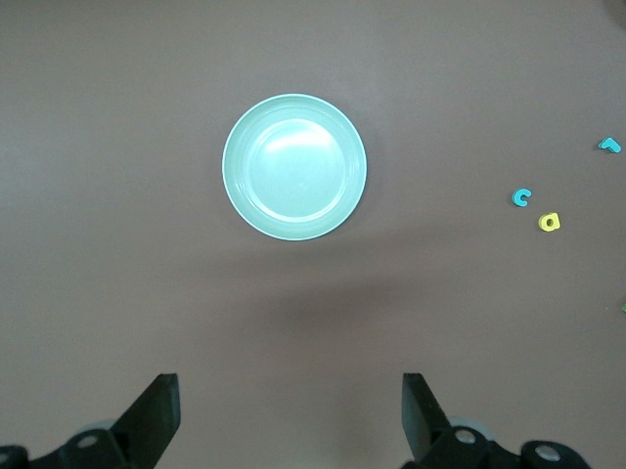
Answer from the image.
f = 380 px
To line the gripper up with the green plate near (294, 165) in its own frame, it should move 2.0 centimetres left and 13.2 centimetres up.
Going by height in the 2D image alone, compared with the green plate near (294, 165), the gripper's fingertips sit lower.
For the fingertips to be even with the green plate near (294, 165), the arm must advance 38.4 centimetres.
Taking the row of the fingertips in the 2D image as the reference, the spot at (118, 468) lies below it.
